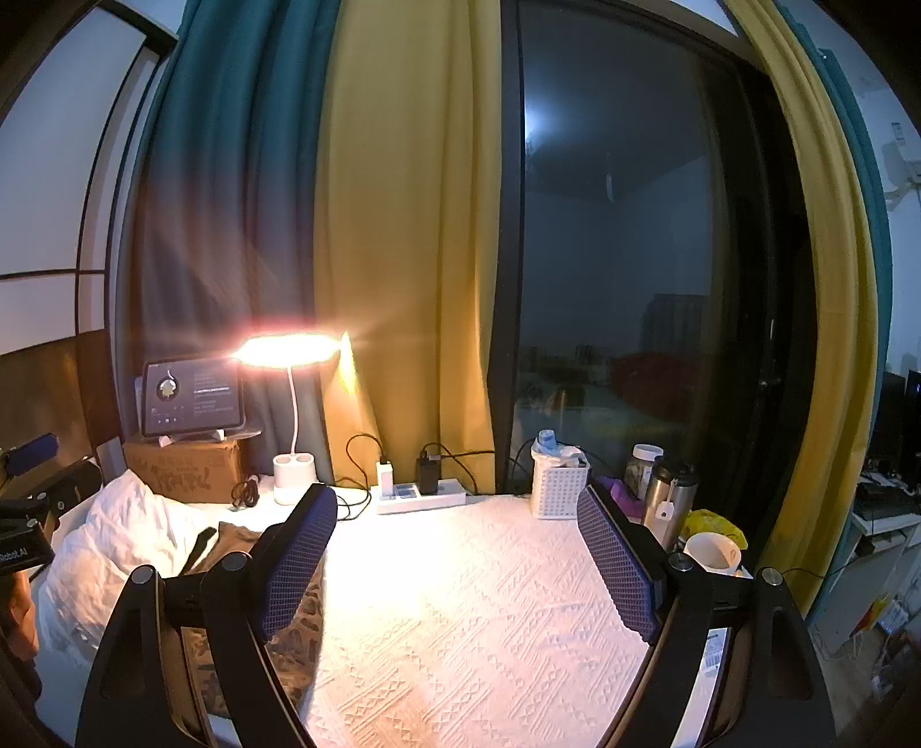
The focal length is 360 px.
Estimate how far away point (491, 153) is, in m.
0.47
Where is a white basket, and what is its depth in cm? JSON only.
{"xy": [554, 492], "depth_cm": 63.2}
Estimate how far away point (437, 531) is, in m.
0.61
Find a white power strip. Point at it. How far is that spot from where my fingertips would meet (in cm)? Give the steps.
Where the fingertips would meet: pixel (460, 495), depth: about 12.9 cm
White power strip: pixel (407, 499), depth: about 67.5 cm
Forward = object depth - fingertip depth = 67.5 - 12.9 = 54.6 cm
Right of the fingertips: about -9.8 cm
Down from the fingertips: about 16.4 cm
Total distance = sqrt(forward^2 + right^2 + down^2) = sqrt(54.6^2 + (-9.8)^2 + 16.4^2) = 57.8 cm
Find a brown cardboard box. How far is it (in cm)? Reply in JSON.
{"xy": [183, 471], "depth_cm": 54.8}
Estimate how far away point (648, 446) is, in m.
0.66
